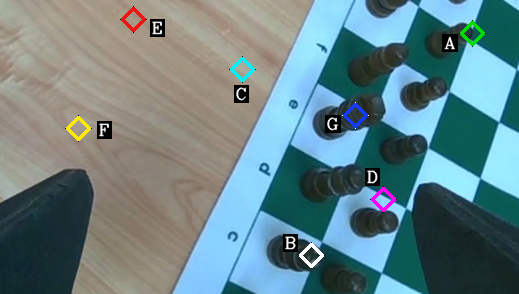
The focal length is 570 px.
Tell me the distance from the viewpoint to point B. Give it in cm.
About 24.7 cm.
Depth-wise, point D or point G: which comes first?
Point G.
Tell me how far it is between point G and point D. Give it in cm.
About 6.6 cm.
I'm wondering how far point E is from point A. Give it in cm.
About 18.0 cm.
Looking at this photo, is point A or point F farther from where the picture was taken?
Point A.
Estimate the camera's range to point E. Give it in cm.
About 27.7 cm.
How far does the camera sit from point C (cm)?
About 29.0 cm.
